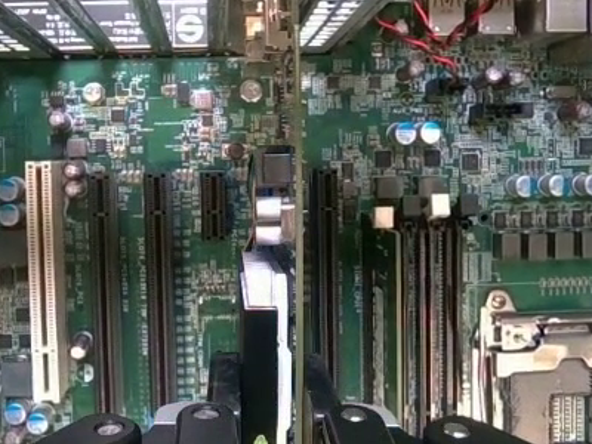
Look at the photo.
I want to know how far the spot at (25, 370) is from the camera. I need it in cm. 20.4 cm.
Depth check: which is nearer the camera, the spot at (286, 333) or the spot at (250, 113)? The spot at (286, 333).
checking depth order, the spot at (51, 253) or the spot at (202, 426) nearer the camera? The spot at (202, 426).
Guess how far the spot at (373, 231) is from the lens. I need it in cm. 22.4 cm.
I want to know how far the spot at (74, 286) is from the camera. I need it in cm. 20.9 cm.
